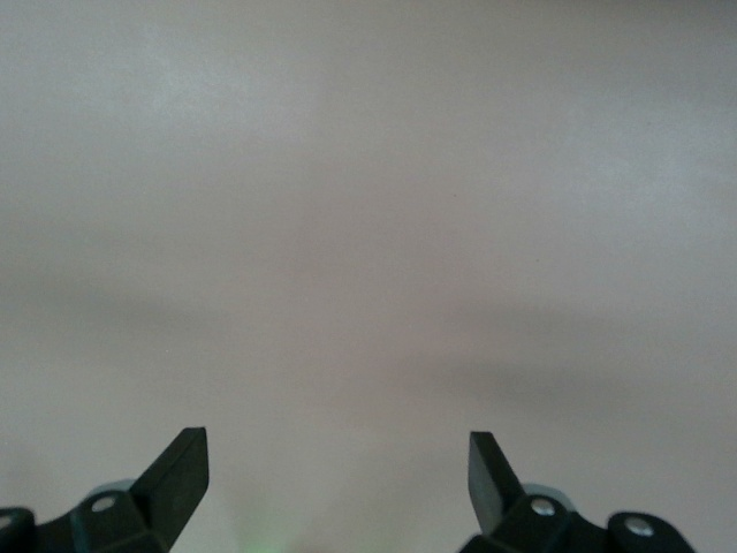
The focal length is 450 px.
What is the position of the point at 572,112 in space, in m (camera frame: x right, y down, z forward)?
(0.230, -0.189, 0.505)

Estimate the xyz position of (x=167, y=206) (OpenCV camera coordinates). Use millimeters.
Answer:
(-245, -86, 534)

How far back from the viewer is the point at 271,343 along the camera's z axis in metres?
0.57

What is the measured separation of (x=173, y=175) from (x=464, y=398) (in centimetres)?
45.6

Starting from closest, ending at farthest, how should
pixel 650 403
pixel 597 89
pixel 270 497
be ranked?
1. pixel 597 89
2. pixel 650 403
3. pixel 270 497

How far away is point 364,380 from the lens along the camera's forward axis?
580 mm

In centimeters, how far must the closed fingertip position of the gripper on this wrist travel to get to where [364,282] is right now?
39.2

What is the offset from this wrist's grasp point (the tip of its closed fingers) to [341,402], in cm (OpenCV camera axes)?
(-2.9, 10.4, 42.3)

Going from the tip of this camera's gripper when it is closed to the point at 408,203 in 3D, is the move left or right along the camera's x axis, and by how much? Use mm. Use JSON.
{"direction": "right", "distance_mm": 54}

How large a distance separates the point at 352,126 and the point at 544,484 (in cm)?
53.5

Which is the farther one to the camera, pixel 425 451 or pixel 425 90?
pixel 425 451

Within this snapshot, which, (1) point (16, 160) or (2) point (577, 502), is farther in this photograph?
(2) point (577, 502)

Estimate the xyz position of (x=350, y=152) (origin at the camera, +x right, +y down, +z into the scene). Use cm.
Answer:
(-2.4, -14.6, 51.8)

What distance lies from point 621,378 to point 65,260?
0.72 metres

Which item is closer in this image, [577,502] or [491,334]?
[491,334]

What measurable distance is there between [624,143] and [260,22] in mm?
435

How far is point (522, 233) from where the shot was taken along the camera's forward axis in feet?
1.76

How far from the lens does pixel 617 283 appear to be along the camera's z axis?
54.7 cm

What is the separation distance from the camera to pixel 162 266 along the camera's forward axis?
21.67 inches

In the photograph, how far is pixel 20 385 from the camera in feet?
1.93

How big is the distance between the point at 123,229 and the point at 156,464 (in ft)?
1.62

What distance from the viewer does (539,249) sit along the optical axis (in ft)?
1.77

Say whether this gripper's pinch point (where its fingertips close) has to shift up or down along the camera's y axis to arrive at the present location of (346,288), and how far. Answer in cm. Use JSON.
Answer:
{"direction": "up", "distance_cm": 4.7}

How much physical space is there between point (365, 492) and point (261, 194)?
425mm

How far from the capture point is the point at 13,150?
0.52 meters

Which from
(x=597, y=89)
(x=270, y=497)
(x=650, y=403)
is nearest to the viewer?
(x=597, y=89)

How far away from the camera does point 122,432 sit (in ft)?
1.97
